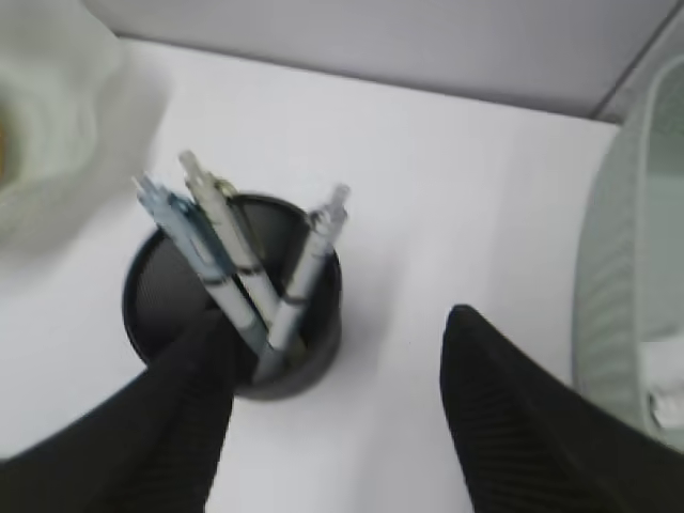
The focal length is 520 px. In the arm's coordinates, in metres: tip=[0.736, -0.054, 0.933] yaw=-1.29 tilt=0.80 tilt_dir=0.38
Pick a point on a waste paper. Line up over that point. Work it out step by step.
Waste paper: pixel (669, 403)
Spot straight below the gripper: (364, 398)
Offset right in the picture ≈ 0.155 m
Offset up in the picture ≈ -0.004 m
Picture right, in the arm's axes = (cos(yaw), sin(yaw)) = (cos(-1.29), sin(-1.29)) = (0.277, -0.961)
Picture up, in the arm's axes = (-sin(yaw), cos(yaw)) = (0.961, 0.277)
Move = offset right × picture right + offset up × picture up = 0.155 × (0.277, -0.961) + (-0.004) × (0.961, 0.277) = (0.039, -0.150) m
Goal = tip + move = (0.736, -0.054) + (0.039, -0.150) = (0.775, -0.204) m
Distance to move = √(0.039² + (-0.150)²) = 0.155 m
Lined up to begin with (within 0.02 m)? 0.155 ≥ 0.02, so no
